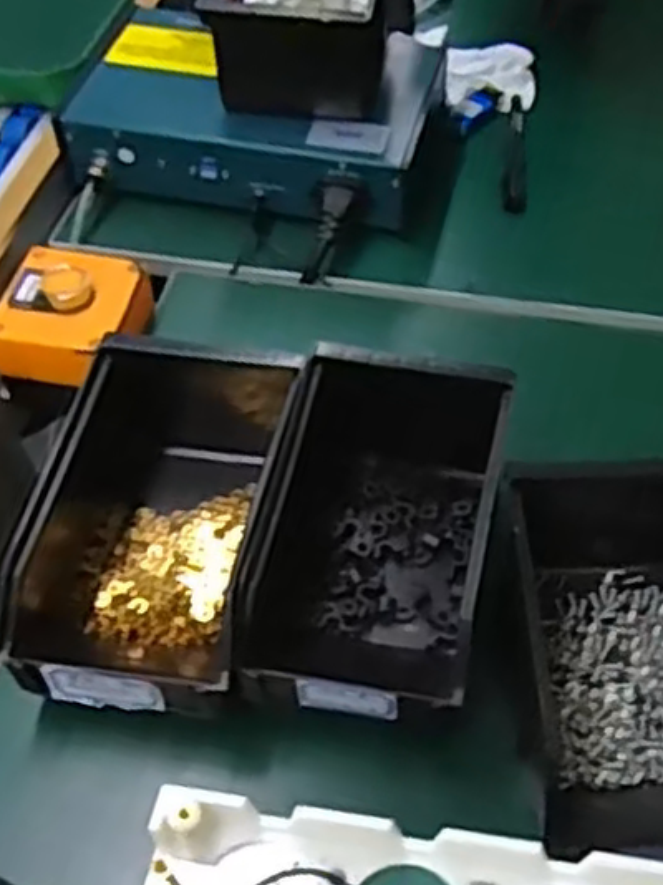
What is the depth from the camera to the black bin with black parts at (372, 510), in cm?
52.1
